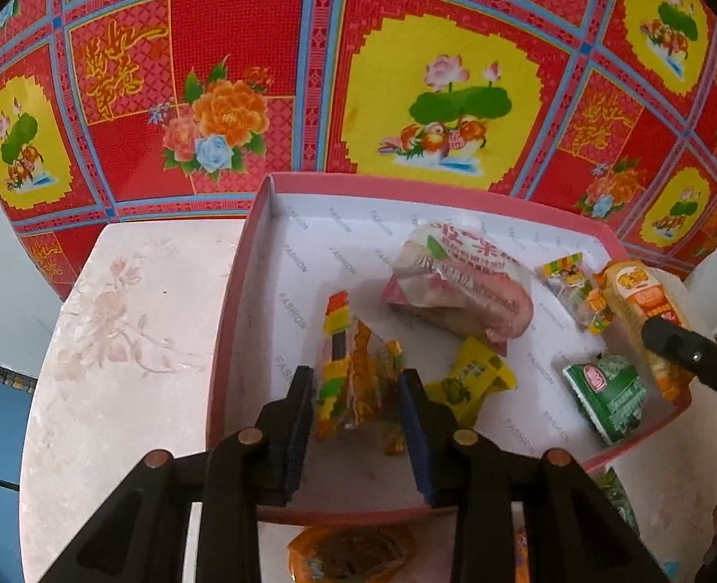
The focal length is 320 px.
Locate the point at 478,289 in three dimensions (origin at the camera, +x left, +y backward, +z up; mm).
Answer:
(-54, -137, 1)

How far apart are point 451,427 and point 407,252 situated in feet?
0.275

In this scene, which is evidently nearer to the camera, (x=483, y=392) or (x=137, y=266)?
(x=483, y=392)

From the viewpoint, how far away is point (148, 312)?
0.459ft

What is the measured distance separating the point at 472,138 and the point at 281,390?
0.173 metres

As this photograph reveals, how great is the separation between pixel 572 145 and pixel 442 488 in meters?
0.220

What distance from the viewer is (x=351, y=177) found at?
180 millimetres

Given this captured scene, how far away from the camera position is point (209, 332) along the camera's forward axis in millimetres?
142

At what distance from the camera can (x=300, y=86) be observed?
0.440ft

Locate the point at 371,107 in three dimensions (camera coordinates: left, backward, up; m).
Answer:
(-0.007, -0.148, 0.098)

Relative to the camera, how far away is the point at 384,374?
0.116 meters

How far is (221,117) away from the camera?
14.1 centimetres

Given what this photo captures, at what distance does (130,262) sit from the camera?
0.514 ft

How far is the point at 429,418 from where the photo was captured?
0.286ft

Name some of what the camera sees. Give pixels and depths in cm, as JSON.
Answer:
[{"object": "table", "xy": [124, 335], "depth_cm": 12.9}, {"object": "green packet", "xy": [609, 397], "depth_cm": 11.6}, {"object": "pink box", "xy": [232, 294], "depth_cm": 12.4}, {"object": "orange jelly cup", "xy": [351, 557], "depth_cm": 7.8}, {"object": "multicolour packet", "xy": [351, 377], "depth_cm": 10.2}, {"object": "yellow candy", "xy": [470, 382], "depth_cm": 12.6}]

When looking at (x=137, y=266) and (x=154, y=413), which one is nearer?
(x=154, y=413)

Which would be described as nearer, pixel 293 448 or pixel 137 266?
pixel 293 448

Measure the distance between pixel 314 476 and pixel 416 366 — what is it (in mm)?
69
